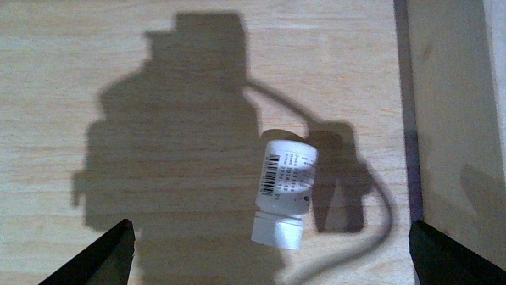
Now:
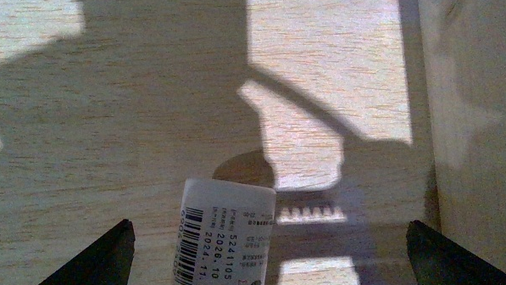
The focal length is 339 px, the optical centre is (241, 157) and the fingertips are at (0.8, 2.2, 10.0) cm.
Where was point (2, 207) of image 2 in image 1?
[153, 157]
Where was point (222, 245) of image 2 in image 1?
[289, 173]
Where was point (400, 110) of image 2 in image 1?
[397, 112]
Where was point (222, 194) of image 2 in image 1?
[290, 147]
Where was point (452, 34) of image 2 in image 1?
[426, 68]
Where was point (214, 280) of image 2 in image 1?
[285, 191]
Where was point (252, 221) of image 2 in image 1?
[306, 162]
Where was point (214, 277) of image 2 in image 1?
[285, 190]
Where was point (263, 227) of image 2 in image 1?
[311, 167]
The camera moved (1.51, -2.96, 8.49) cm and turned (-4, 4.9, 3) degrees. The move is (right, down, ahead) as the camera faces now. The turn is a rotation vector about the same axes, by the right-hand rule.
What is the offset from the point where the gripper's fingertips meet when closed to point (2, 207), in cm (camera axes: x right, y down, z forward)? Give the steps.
Same point in image 1: (153, 157)
Lens distortion: small
Without the rotation = (153, 157) rotated by (4, -4.9, -3) degrees = (121, 138)
Parallax in x = 121 − 2 = 119 px
Pixels from centre = 121 − 241 = -120 px
Depth = (focal length × move right − pixels from centre × move ahead) ÷ parallax = (339 × 1.51 − (-120) × 8.49) ÷ 119 = (511.89 − (-1018.8)) ÷ 119 = 1530.69 ÷ 119 = 12.9 cm
Right of the camera ≈ -9.3 cm
Down from the camera ≈ 1.9 cm
Offset = (right, down, depth) − fingertips = (-9.3, 1.9, 12.9) − (0.8, 2.2, 10.0) = (-10.1, -0.3, 2.9) cm
If I closed now, would that point be between the fingertips? no
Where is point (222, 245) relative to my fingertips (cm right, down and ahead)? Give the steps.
Same point in image 1: (289, 173)
Lens distortion: small
Without the rotation = (289, 173) rotated by (4, -4.9, -3) degrees = (260, 148)
Parallax in y = 148 − 245 = -97 px
Pixels from centre = 148 − 157 = -9 px
Depth = (focal length × move down − pixels from centre × move ahead) ÷ parallax = (339 × (-2.96) − (-9) × 8.49) ÷ (-97) = (-1003.44 − (-76.41)) ÷ (-97) = -927.03 ÷ (-97) = 9.6 cm
Right of the camera = (x − centre x) × depth ÷ focal length = (222 − 241) × 9.6 ÷ 339 = -0.5 cm
Down from the camera = (y − centre y) × depth ÷ focal length = (245 − 157) × 9.6 ÷ 339 = 2.5 cm
Offset = (right, down, depth) − fingertips = (-0.5, 2.5, 9.6) − (0.8, 2.2, 10.0) = (-1.3, 0.3, -0.4) cm
If I closed now, would that point be between the fingertips? yes
